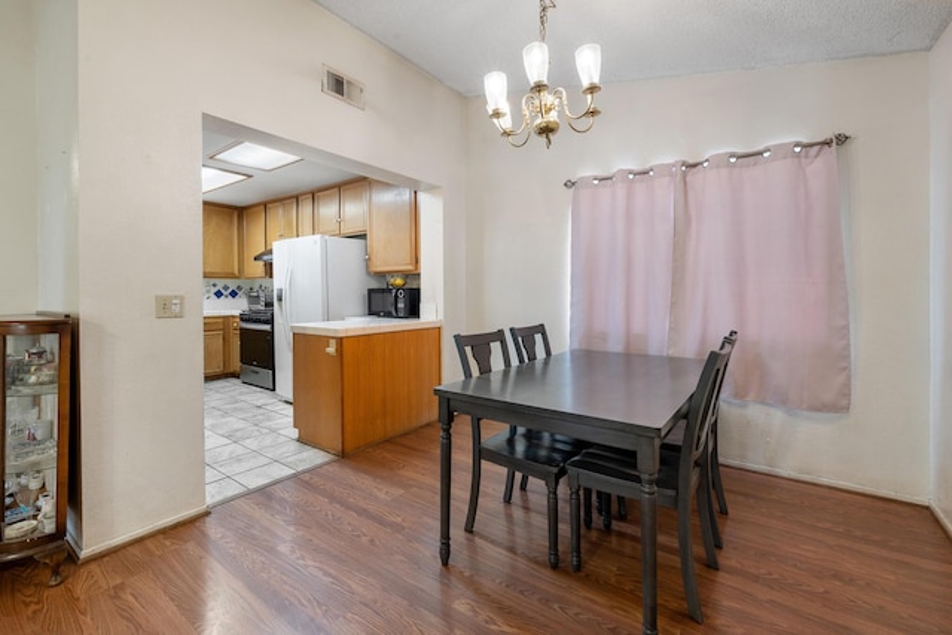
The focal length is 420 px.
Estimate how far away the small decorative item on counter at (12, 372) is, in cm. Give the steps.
Edge pixels: (12, 355), (9, 389)
Real span ≈ 13.1 cm
Span in pixels = √((12 − 9)² + (389 − 355)²) = 34 px
Distance = focal length × real span ÷ span in pixels = 420 × 13.1 ÷ 34 = 161.8 cm
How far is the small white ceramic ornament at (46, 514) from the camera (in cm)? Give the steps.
Edge pixels: (46, 494), (46, 534)
Real span ≈ 16.2 cm
Span in pixels = 534 − 494 = 40 px
Distance = focal length × real span ÷ span in pixels = 420 × 16.2 ÷ 40 = 170.1 cm
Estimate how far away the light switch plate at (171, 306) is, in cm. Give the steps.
Edge pixels: (154, 306), (184, 306)
Real span ≈ 13.8 cm
Span in pixels = 184 − 154 = 30 px
Distance = focal length × real span ÷ span in pixels = 420 × 13.8 ÷ 30 = 193.2 cm
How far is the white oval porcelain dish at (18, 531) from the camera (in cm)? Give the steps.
Edge pixels: (3, 533), (38, 526)
Real span ≈ 14.2 cm
Span in pixels = √((38 − 3)² + (533 − 526)²) = 36 px
Distance = focal length × real span ÷ span in pixels = 420 × 14.2 ÷ 36 = 165.7 cm
